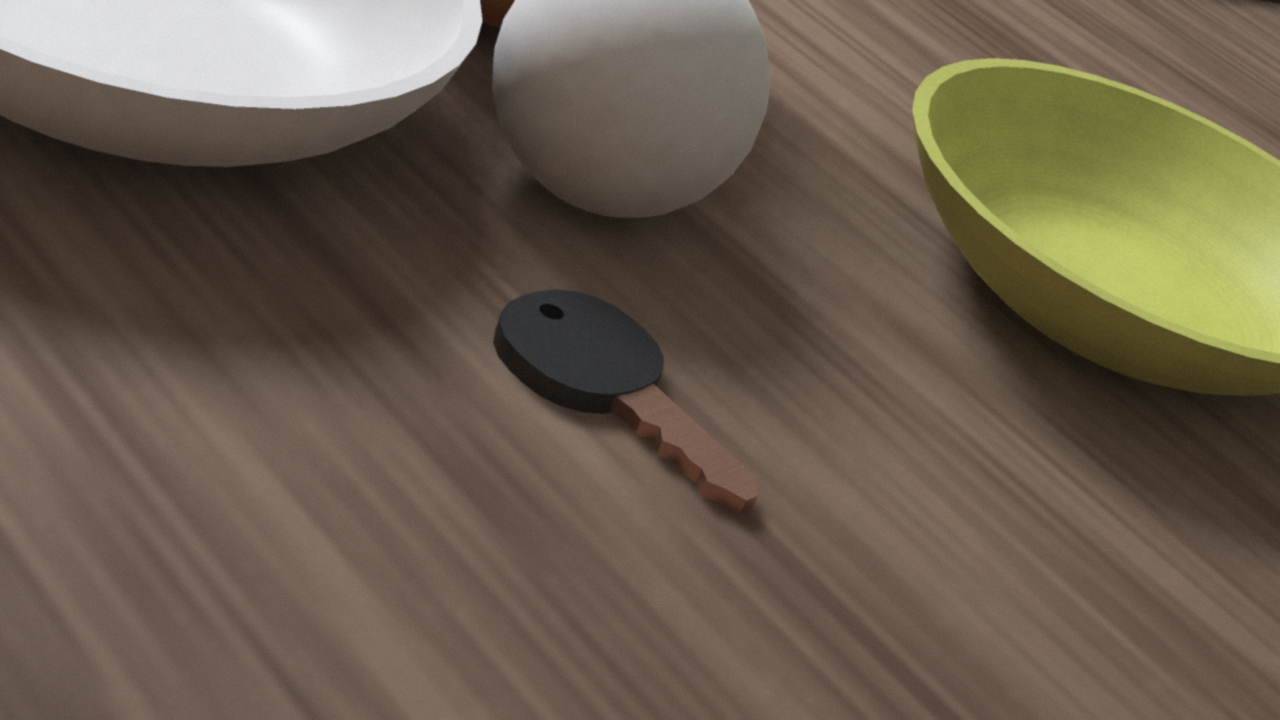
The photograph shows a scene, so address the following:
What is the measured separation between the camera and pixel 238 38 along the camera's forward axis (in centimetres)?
32.2

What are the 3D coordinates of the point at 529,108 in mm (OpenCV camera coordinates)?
(-17, -40, 299)

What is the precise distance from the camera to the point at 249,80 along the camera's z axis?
0.312 meters

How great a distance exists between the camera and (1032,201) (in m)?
0.372

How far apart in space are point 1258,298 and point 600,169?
142 mm

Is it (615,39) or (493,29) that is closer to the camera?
(615,39)

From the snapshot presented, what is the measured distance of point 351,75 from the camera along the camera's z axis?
1.046ft

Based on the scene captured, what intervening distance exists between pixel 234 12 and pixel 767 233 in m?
0.101

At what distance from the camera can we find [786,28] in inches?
16.30

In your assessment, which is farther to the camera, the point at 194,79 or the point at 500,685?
the point at 194,79

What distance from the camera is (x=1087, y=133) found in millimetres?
381

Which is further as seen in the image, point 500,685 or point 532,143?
point 532,143

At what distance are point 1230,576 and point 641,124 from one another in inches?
4.56

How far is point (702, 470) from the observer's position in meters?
0.268

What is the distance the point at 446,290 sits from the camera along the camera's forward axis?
0.289 meters

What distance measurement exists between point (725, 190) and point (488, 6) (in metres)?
0.055

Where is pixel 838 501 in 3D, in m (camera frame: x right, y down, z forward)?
(0.029, 0.021, 0.278)
